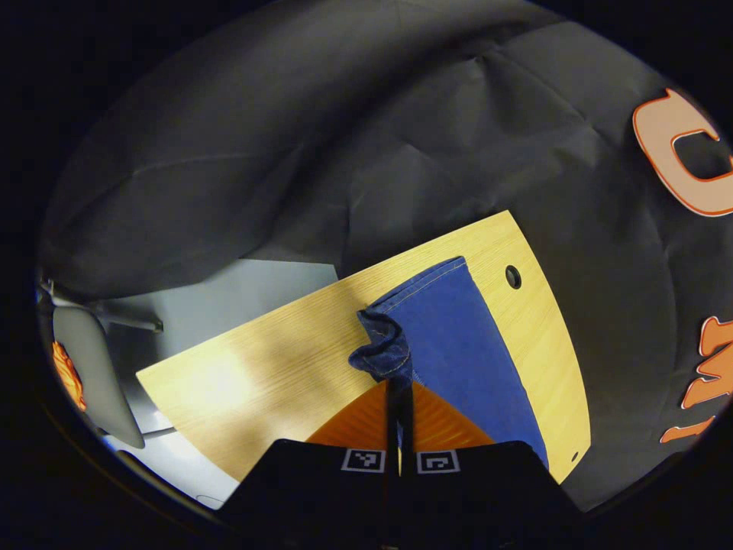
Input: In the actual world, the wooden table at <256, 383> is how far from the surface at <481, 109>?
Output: 68.6 cm
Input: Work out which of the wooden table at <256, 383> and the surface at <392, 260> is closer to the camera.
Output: the wooden table at <256, 383>
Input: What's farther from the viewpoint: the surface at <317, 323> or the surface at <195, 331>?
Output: the surface at <195, 331>
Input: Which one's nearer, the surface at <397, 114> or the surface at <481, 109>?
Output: the surface at <481, 109>
